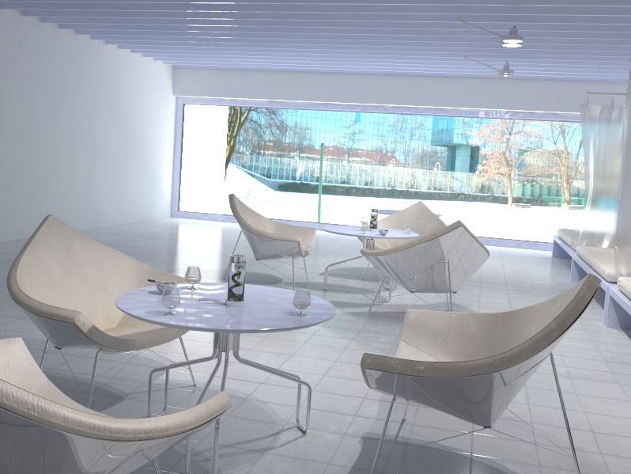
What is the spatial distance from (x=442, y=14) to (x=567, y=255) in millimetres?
4394

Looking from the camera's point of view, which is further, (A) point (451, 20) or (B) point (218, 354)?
(A) point (451, 20)

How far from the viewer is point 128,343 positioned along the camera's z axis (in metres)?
2.85

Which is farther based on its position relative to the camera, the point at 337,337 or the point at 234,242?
the point at 234,242

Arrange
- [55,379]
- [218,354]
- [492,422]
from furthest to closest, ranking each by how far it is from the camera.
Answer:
[55,379]
[218,354]
[492,422]

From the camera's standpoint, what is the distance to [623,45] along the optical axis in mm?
7121

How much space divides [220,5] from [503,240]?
5.78 m

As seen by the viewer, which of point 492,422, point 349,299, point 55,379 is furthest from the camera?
point 349,299

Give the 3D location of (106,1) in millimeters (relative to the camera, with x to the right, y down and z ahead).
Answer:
(-1971, -2221, 6515)

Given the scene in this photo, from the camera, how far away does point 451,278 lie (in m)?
4.95

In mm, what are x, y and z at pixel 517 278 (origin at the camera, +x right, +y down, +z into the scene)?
(2124, 431, 7428)

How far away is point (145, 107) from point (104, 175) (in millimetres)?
1479

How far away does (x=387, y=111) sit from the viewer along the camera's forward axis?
10.7 m

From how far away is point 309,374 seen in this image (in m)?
3.61

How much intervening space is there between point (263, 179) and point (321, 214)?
127 centimetres

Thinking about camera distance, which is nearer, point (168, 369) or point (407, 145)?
point (168, 369)

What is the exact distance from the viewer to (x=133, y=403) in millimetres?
3036

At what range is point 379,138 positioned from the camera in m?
12.4

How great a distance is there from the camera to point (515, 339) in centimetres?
279

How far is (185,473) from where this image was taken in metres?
2.41

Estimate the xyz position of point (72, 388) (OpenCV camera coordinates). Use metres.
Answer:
(-1.10, 0.68, 3.17)

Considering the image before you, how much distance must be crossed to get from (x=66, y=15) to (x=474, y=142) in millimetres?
7128

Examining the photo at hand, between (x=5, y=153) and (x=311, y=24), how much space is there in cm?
356
